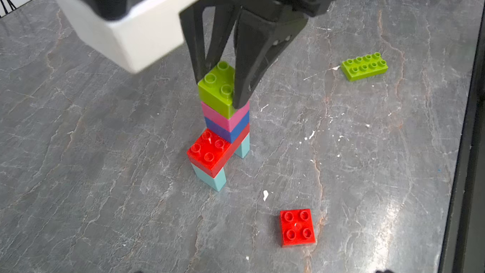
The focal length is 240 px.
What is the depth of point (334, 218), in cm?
26.3
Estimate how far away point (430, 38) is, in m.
0.41
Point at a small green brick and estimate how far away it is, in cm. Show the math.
Pixel: (368, 65)
Edge pixels: (343, 72), (385, 61)
Span in pixels = sqrt((385 - 343)**2 + (72 - 61)**2) = 43 px
Physical span ~ 6.9 cm
Distance from the camera = focal length * physical span / span in pixels = 240 * 6.9 / 43 = 38.5 cm
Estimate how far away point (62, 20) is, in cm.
39.5
